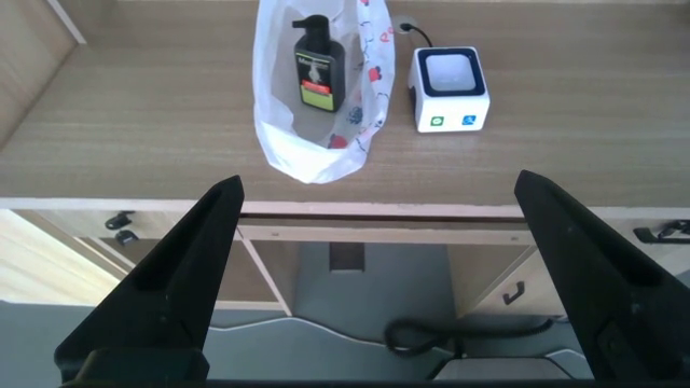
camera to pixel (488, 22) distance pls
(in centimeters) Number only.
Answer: 66.0
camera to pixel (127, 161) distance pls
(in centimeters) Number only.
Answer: 48.5
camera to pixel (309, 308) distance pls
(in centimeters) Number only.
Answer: 108.0
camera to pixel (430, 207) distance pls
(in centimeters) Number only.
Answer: 44.8
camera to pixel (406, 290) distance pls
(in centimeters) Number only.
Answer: 111.1
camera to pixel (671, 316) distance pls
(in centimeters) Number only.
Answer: 7.3
